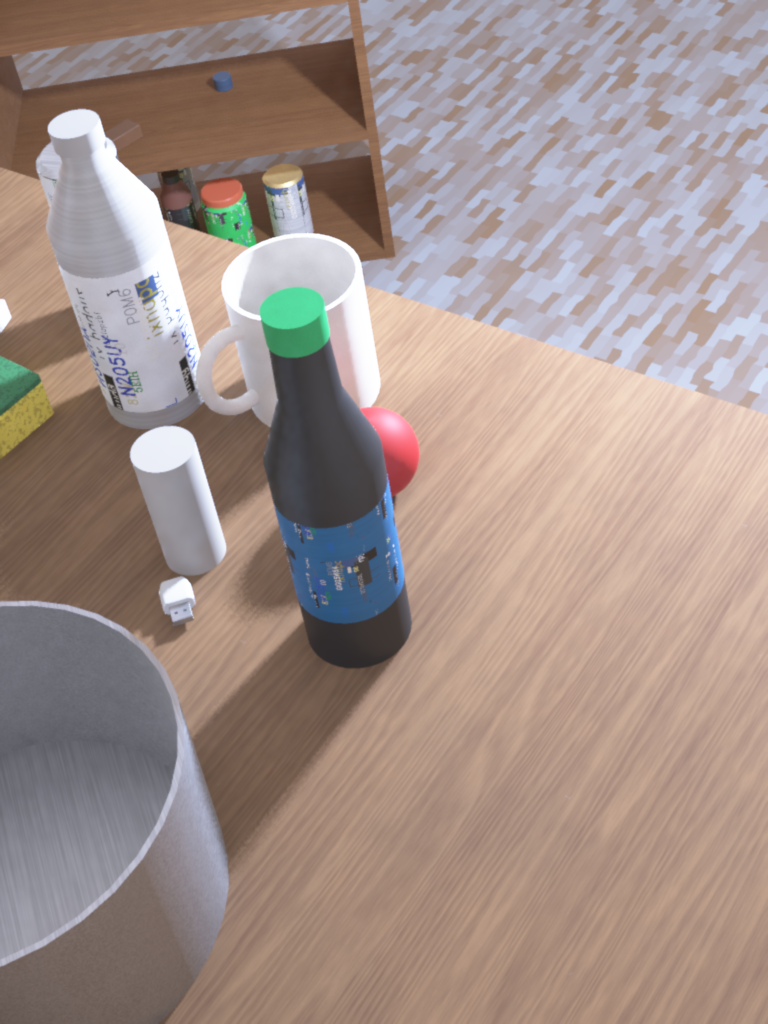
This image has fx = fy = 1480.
Query: Is it more than 40 cm from the camera to the bottle near (x=331, y=493)?
Result: Yes.
Query: What is the Euclidean distance between the spot at pixel (x=74, y=943) and the USB stick near (x=177, y=600) in centimetres? Answer in a sentence.
Result: A string stretched from the spot at pixel (x=74, y=943) to the USB stick near (x=177, y=600) would measure 27.8 cm.
Query: Measure how much further back the spot at pixel (x=10, y=436) is relative to the spot at pixel (x=101, y=774). In centimetres, please. Answer in a sentence.
Result: In this image, the spot at pixel (x=10, y=436) is behind the spot at pixel (x=101, y=774) by roughly 18.5 cm.
Query: Which of the spot at pixel (x=74, y=943) and the USB stick near (x=177, y=600) is at the front, depth-wise? Answer in a sentence.
Result: Of the spot at pixel (x=74, y=943) and the USB stick near (x=177, y=600), the one in front from the camera's view is the spot at pixel (x=74, y=943).
